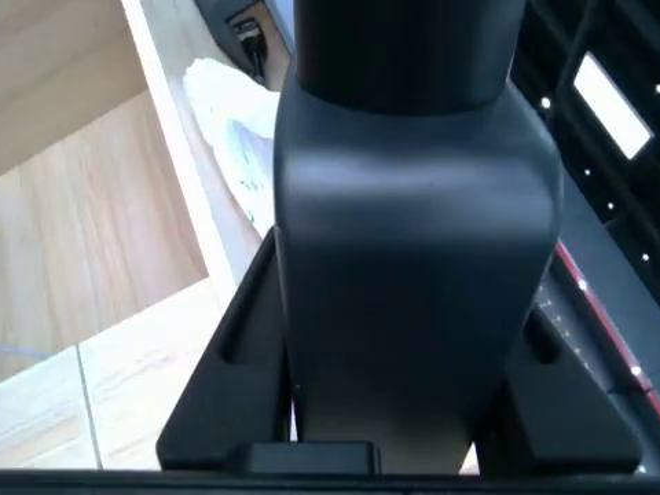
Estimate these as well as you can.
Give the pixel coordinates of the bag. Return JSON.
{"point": [226, 102]}
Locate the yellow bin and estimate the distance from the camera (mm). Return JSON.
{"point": null, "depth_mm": null}
